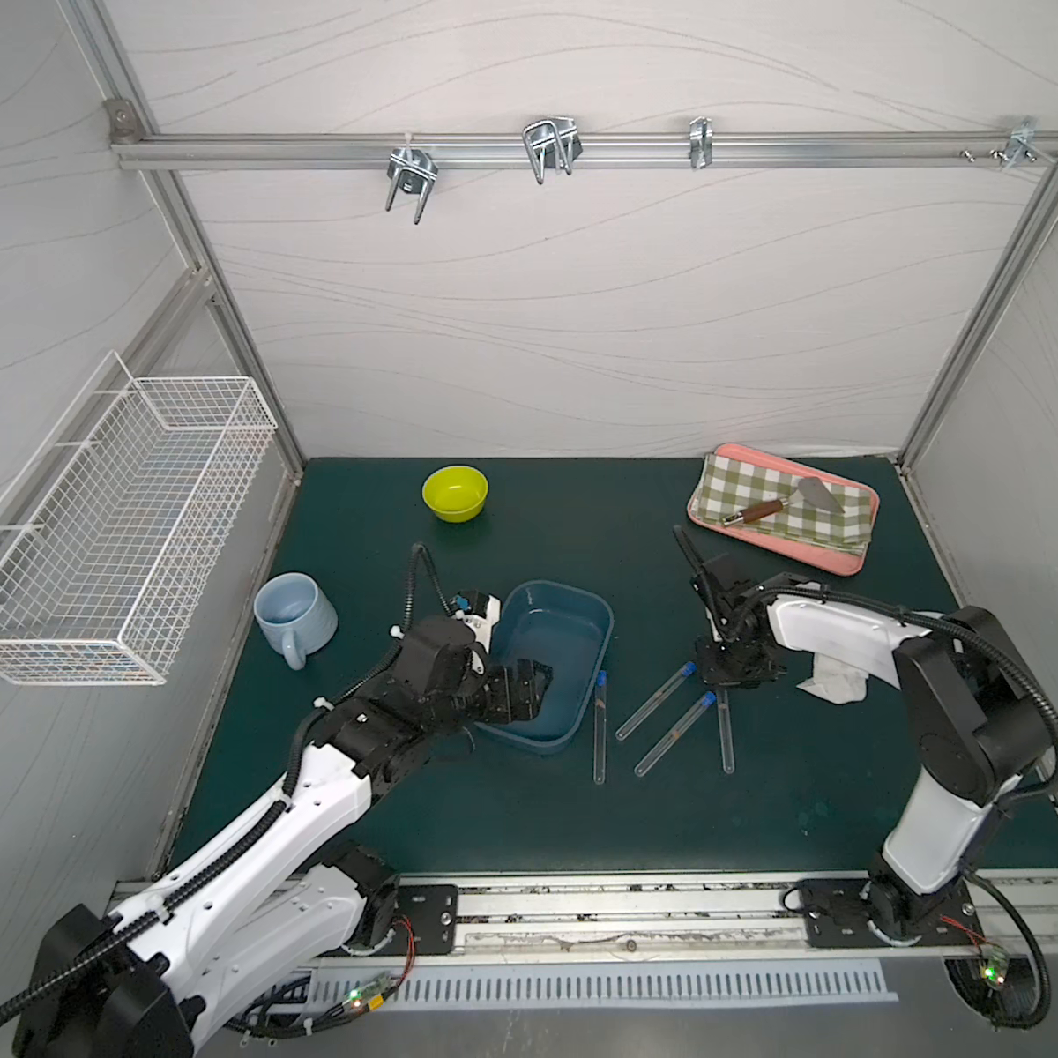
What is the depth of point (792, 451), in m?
1.260
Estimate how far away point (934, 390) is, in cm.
114.6
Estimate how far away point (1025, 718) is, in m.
0.500
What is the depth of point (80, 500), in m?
0.689
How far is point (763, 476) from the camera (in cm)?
119.6
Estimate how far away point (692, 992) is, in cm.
71.2
